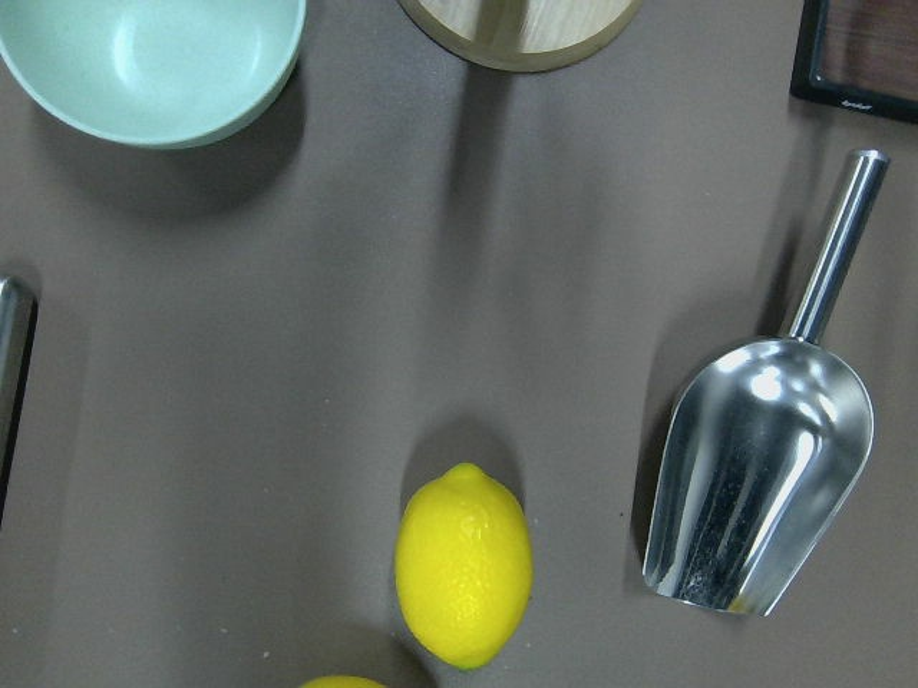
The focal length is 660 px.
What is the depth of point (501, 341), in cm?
35.0
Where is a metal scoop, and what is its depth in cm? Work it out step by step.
Location: (769, 437)
Endpoints: (734, 349), (871, 440)
Span in the image = √((871 − 734)² + (440 − 349)²) = 164 px
True span ≈ 8.0 cm
Distance from the camera = focal length × true span / span in the image = 660 × 8.0 / 164 = 32.2 cm
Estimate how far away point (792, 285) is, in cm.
36.2
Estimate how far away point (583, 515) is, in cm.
35.1
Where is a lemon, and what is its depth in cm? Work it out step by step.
Location: (464, 551)
Endpoints: (395, 566), (531, 566)
Span in the image = 531 − 395 = 136 px
True span ≈ 6.2 cm
Distance from the camera = focal length × true span / span in the image = 660 × 6.2 / 136 = 30.1 cm
